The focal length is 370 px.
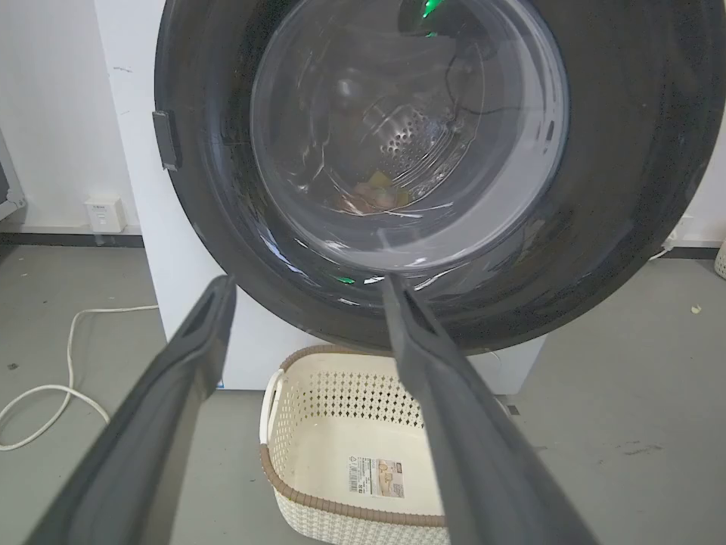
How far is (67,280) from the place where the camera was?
0.91 metres

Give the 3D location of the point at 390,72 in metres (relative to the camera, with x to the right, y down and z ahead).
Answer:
(0.031, -0.229, 0.423)

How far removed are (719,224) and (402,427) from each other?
1.27 meters

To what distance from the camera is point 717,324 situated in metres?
1.00

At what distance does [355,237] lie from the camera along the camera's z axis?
51.4 centimetres

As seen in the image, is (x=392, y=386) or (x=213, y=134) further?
(x=392, y=386)

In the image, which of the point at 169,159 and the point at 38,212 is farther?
the point at 38,212

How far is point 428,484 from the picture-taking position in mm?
585

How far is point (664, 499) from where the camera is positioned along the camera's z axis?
61.1 centimetres

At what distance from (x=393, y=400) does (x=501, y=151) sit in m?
0.42

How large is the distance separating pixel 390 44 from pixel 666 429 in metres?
0.81

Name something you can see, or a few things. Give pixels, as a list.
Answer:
- door (633, 188)

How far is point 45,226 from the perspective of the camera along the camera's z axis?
1016mm

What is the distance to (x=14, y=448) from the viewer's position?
1.744 ft

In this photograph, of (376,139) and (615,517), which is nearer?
(376,139)

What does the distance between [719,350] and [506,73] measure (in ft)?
3.01

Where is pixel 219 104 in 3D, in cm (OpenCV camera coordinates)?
(-15.5, -18.2, 38.0)

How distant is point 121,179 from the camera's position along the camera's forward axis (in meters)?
0.96
